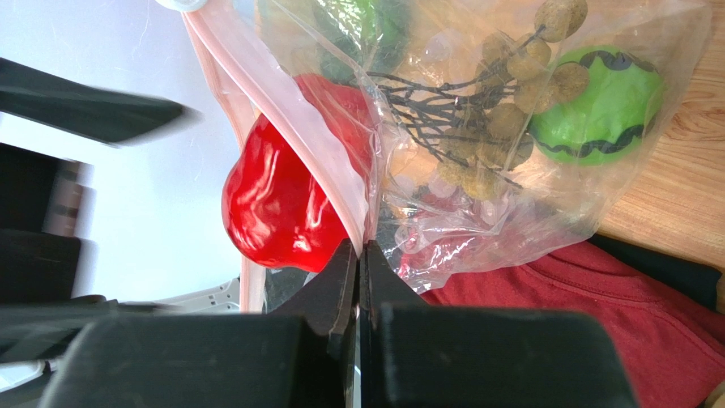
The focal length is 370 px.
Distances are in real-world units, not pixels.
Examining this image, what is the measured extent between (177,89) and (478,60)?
64.4 centimetres

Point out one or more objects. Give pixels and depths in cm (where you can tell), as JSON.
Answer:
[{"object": "striped green apple", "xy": [608, 107], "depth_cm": 27.2}, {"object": "grapes", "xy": [502, 127], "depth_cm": 29.4}, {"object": "zipper", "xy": [255, 93]}]

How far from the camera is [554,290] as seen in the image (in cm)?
31.1

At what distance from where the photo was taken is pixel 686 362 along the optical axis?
25.2 centimetres

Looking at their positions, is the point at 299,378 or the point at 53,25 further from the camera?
the point at 53,25

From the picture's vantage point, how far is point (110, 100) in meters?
0.163

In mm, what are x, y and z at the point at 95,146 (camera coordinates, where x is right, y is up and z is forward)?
(-500, 107, 690)

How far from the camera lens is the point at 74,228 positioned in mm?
207

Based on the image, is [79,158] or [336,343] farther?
[79,158]

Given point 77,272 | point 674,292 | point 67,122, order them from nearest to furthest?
point 67,122, point 77,272, point 674,292

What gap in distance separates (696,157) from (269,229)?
0.294 metres

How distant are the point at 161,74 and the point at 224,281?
580 millimetres

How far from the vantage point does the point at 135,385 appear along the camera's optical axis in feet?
0.100

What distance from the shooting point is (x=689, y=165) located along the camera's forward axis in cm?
25.8

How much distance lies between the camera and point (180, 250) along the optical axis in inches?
35.70

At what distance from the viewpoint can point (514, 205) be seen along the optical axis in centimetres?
31.3

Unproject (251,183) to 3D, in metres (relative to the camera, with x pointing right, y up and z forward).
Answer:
(-0.049, 0.009, 0.169)

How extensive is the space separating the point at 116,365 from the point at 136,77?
79.3 centimetres
